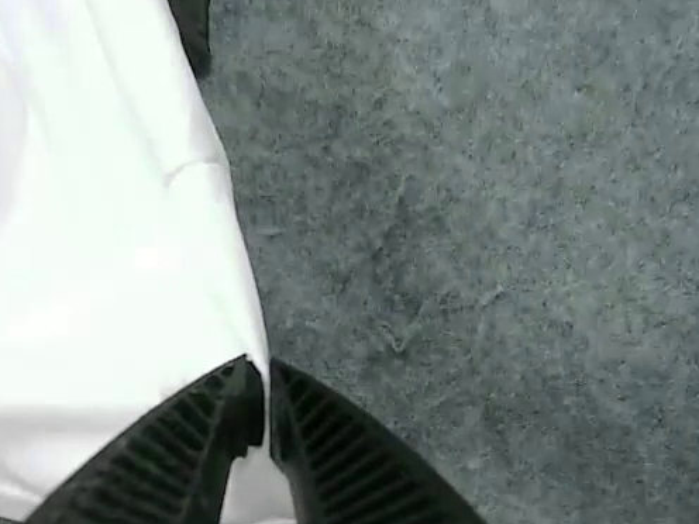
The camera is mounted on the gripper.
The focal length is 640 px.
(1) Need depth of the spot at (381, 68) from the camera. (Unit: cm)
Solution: 22.3 cm
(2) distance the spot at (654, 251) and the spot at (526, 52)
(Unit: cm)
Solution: 7.9 cm
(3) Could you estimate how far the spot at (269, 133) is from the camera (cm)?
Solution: 22.1 cm
